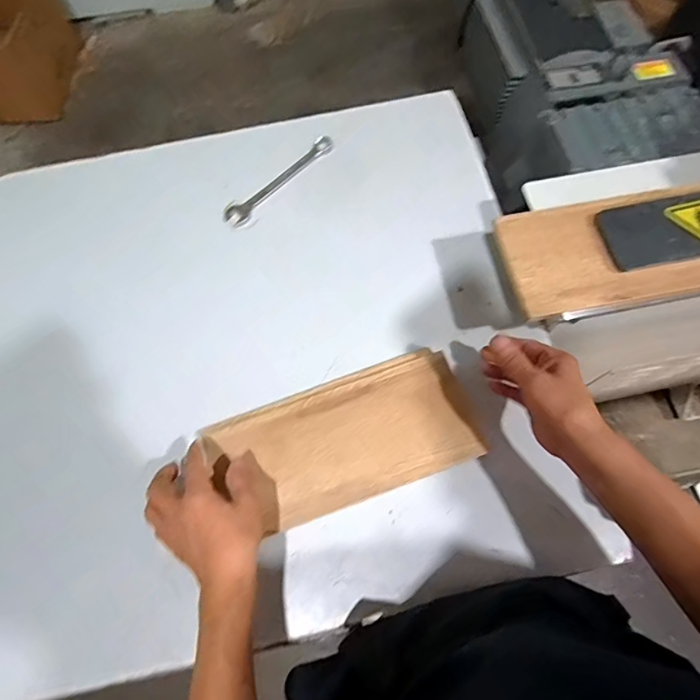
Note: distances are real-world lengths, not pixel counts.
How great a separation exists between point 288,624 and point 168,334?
17.60 inches

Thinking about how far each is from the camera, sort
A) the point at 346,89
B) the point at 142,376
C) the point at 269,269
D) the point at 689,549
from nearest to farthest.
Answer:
the point at 689,549 → the point at 142,376 → the point at 269,269 → the point at 346,89

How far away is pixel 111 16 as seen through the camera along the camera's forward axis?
2186mm

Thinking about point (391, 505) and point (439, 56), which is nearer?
point (391, 505)

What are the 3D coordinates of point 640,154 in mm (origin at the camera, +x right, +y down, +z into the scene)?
(384, -259, 610)

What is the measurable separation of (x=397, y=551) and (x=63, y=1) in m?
2.75

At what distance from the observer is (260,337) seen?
2.519 ft

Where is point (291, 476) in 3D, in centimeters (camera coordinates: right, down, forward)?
(-6.5, 14.1, 51.1)

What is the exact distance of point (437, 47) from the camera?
2037mm

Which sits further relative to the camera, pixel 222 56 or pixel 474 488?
pixel 222 56

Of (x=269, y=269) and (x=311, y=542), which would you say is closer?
(x=311, y=542)

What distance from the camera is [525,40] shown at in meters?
0.76

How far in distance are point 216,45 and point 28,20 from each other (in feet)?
2.46

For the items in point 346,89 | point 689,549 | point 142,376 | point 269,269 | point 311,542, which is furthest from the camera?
point 346,89

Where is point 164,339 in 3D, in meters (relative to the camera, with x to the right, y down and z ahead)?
(-0.287, -0.016, 0.713)

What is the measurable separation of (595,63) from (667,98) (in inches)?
4.41

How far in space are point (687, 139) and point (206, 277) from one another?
71.8 cm

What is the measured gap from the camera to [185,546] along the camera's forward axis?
0.43 m

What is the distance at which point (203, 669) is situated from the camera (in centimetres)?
36.9

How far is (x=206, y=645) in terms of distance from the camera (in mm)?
379

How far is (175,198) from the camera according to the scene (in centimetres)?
72.1

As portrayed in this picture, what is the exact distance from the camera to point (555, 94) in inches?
25.30

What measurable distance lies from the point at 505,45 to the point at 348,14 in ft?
5.32
